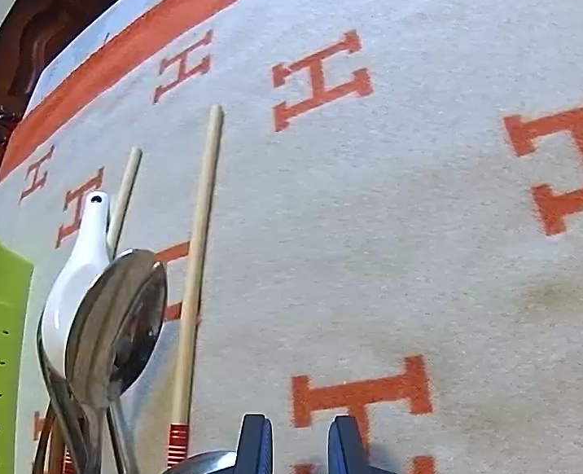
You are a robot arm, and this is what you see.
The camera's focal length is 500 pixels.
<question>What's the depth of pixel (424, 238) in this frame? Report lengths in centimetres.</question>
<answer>15.2 centimetres</answer>
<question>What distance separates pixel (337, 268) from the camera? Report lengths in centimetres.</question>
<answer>16.6 centimetres</answer>
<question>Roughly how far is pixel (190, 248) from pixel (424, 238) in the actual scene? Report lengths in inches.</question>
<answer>4.1 inches</answer>
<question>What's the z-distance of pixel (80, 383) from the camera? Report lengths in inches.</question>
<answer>7.0 inches</answer>
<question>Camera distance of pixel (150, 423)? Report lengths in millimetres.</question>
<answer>187 millimetres</answer>
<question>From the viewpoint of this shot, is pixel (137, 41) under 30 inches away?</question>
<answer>yes</answer>
